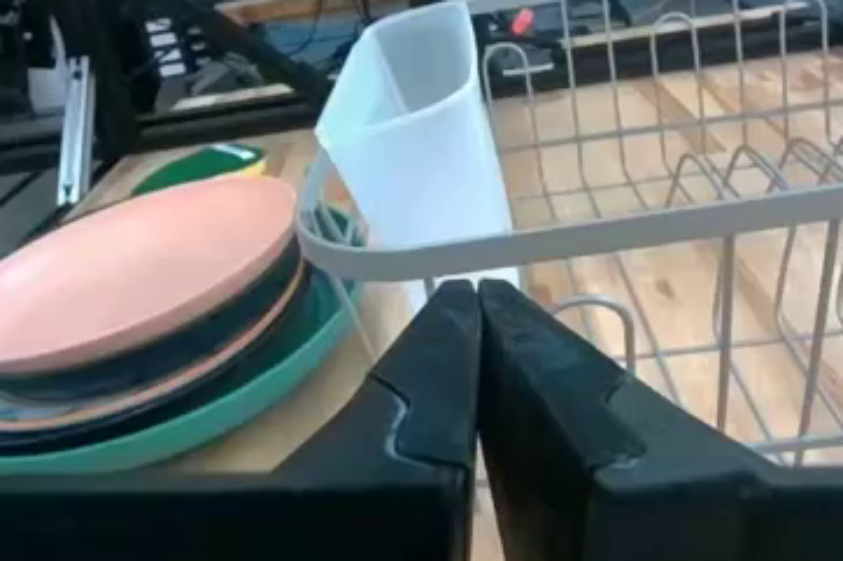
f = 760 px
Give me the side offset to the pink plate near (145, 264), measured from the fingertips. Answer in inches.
left by 7.0 inches
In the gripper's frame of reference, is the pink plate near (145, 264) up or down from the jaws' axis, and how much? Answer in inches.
down by 5.8 inches
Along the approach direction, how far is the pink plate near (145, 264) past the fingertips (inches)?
approximately 12.2 inches
